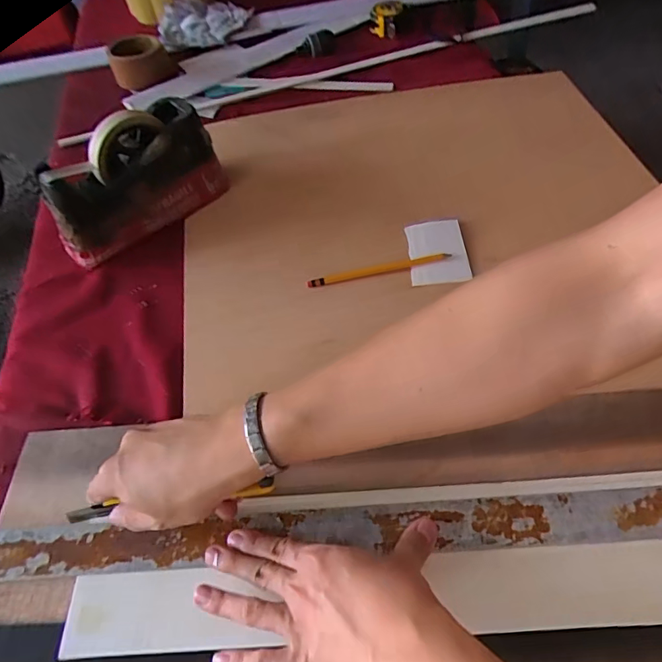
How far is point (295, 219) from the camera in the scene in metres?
0.57

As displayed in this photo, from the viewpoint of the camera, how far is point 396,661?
0.754 ft

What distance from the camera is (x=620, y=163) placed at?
0.92m

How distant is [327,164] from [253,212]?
133 mm

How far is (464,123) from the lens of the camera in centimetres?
75.4

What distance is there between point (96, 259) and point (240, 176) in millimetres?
208

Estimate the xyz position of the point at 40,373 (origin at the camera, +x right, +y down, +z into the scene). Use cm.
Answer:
(-29.2, 4.3, 48.3)

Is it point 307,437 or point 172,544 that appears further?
point 172,544

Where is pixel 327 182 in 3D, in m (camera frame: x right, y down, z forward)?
(-0.005, -0.195, 0.630)

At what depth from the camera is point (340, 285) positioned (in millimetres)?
520

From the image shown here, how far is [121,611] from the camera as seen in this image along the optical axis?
1.154ft

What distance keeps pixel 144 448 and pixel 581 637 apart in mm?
322

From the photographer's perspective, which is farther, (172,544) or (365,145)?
(365,145)

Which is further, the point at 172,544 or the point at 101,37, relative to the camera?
the point at 101,37

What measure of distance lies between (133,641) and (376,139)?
25.01 inches

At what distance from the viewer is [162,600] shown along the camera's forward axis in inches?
13.85

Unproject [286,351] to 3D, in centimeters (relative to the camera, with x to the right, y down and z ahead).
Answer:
(-4.6, 2.1, 48.9)

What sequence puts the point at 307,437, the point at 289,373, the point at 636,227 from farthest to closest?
the point at 289,373 > the point at 307,437 > the point at 636,227

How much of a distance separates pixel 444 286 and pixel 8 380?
1.486ft

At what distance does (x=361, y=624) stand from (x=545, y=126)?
2.703ft

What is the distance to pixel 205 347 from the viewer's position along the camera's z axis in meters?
0.50

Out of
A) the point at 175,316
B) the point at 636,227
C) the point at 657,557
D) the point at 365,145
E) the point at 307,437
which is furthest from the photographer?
the point at 365,145

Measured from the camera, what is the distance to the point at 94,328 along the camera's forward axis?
51.7 cm
